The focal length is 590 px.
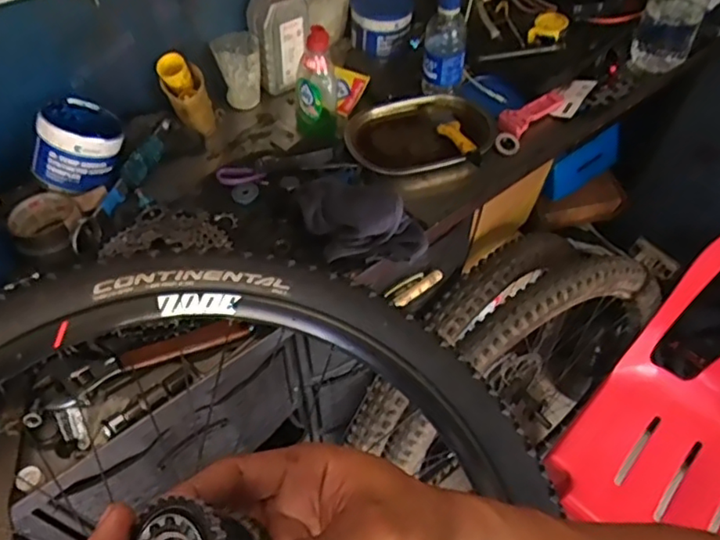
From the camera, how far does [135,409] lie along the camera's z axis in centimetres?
62.0

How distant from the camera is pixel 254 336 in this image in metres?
0.699

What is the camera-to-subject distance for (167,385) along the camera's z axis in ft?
2.104

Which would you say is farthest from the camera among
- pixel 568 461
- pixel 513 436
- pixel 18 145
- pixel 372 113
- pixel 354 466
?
pixel 568 461

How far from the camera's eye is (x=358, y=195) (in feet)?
2.352

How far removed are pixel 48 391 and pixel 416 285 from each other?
49.0 centimetres

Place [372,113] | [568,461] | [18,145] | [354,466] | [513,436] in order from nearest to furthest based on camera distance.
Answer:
1. [354,466]
2. [513,436]
3. [18,145]
4. [372,113]
5. [568,461]

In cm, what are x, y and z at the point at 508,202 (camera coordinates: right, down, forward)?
(30.3, -13.8, 121.0)

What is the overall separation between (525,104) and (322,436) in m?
0.673

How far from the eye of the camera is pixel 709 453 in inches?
42.67

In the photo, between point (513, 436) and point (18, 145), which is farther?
point (18, 145)

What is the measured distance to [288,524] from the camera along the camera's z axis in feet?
0.948

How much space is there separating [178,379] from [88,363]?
10.3 centimetres

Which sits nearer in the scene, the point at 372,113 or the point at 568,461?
the point at 372,113

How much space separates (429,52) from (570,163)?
521 mm

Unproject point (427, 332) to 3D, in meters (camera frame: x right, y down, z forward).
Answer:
(0.075, 0.069, 0.653)

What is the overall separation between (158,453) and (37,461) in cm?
13.7

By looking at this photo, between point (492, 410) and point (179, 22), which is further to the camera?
point (179, 22)

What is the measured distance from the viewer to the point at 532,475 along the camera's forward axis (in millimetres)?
605

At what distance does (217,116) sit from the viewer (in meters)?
0.923

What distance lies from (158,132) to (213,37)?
0.530ft

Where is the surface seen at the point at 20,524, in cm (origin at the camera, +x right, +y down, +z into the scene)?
(-36.1, 27.1, 62.9)

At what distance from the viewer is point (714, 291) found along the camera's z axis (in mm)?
1169
